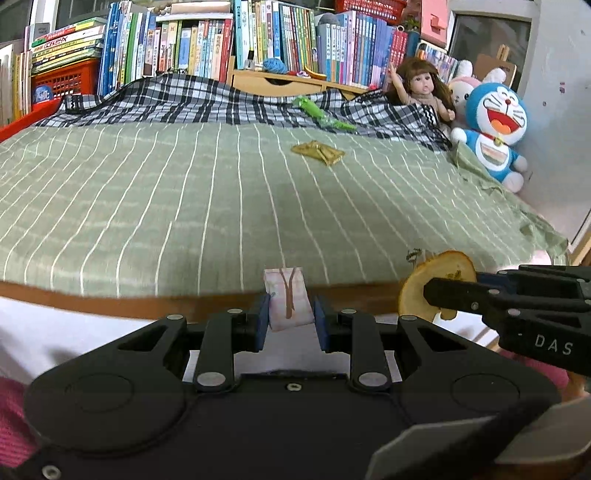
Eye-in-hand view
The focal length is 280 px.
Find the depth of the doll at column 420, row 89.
60.1 cm
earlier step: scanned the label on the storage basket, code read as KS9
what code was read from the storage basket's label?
the code was KS9
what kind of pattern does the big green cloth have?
it has thin pale stripes running across it.
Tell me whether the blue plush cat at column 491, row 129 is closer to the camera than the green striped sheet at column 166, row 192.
no
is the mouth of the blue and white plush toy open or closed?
open
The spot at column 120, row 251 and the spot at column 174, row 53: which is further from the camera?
the spot at column 174, row 53
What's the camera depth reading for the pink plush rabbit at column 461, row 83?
58.9 cm
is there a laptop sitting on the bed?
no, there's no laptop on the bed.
